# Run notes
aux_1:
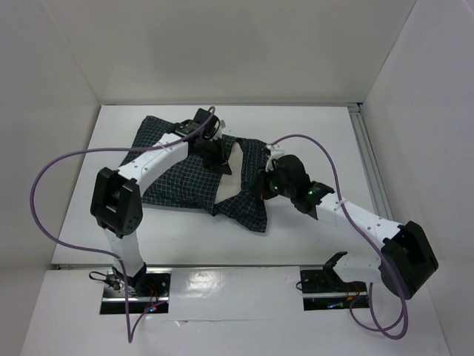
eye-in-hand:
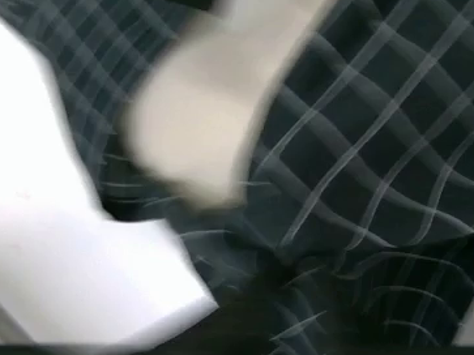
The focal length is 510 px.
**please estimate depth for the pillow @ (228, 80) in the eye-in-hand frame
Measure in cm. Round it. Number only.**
21

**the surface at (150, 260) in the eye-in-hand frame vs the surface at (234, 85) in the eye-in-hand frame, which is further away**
surface at (150, 260) in the eye-in-hand frame

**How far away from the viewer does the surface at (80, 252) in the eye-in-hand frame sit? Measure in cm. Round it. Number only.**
37

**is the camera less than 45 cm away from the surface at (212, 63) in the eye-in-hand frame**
yes

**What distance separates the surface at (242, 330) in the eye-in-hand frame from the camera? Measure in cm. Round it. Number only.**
9

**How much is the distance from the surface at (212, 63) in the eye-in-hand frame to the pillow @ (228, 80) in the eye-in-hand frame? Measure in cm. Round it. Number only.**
1

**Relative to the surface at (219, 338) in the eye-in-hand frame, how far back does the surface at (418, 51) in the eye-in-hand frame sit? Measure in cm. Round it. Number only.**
8

